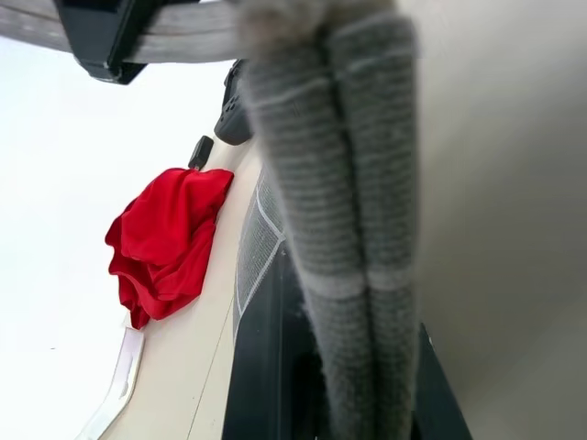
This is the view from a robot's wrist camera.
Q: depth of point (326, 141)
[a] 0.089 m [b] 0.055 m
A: b
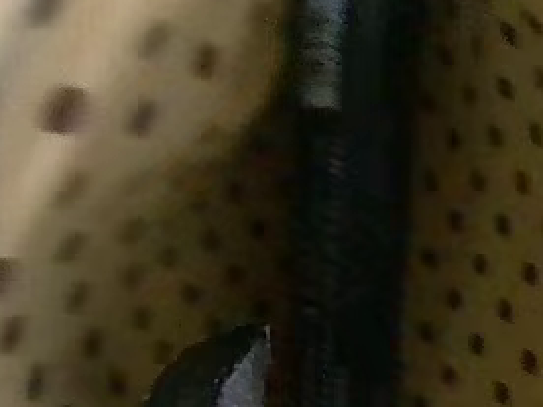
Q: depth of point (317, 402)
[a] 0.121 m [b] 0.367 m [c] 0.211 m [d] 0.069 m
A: a
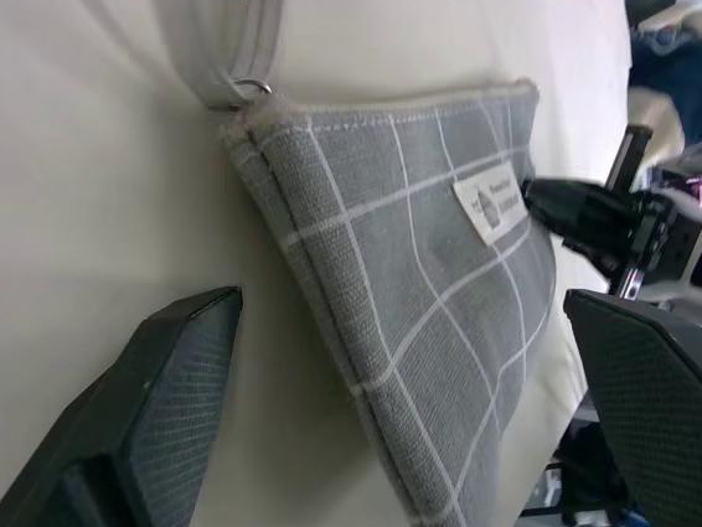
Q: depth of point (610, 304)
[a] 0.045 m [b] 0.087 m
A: b
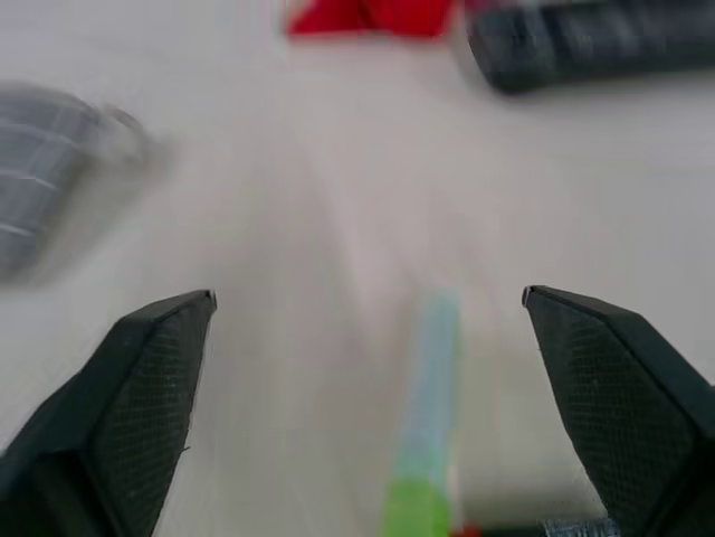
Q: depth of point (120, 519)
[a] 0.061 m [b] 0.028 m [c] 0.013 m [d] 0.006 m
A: a
